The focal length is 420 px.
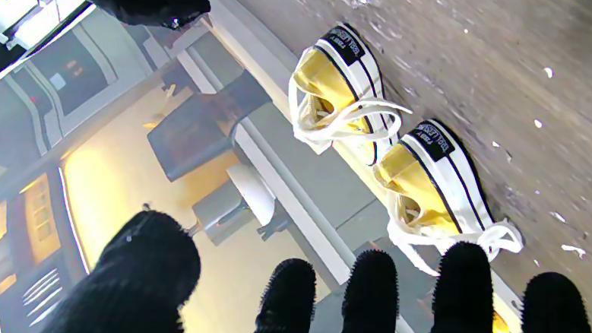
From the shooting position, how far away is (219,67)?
897 millimetres

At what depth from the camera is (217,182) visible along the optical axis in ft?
2.51

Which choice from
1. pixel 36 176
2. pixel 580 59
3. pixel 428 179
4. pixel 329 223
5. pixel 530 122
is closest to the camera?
pixel 580 59

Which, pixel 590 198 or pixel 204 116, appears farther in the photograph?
pixel 204 116

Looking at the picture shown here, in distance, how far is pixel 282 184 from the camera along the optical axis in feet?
2.34

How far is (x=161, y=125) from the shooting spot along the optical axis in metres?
0.88

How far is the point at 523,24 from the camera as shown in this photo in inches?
6.55

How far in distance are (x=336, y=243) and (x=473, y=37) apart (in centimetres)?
45.7

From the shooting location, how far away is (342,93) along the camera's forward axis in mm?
391

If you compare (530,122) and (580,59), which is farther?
(530,122)

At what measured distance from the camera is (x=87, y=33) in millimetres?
1119

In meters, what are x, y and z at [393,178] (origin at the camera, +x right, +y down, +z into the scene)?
(0.080, 0.010, 0.331)

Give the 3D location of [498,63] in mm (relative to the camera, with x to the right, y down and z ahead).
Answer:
(101, -51, 200)

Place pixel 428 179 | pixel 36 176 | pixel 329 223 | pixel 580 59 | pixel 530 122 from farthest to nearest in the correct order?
pixel 36 176
pixel 329 223
pixel 428 179
pixel 530 122
pixel 580 59

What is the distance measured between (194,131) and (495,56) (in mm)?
704

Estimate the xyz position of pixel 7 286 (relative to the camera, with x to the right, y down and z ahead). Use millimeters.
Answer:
(-538, 228, 834)

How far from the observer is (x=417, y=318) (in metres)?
0.52

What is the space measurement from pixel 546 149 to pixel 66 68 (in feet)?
3.70

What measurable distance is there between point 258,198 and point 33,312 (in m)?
0.46

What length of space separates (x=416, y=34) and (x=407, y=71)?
6.2 cm

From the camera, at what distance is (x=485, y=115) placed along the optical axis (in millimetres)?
250

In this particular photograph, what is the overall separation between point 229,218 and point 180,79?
0.36 metres

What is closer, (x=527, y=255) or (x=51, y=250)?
(x=527, y=255)
